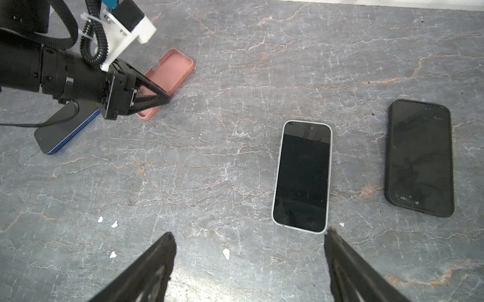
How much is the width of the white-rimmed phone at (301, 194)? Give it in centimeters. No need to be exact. 7cm.
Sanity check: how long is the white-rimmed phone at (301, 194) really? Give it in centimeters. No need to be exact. 15cm.
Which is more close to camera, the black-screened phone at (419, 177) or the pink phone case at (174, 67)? The black-screened phone.
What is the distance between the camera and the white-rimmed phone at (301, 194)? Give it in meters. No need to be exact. 0.24m.
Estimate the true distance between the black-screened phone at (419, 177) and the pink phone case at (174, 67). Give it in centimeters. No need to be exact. 45cm.
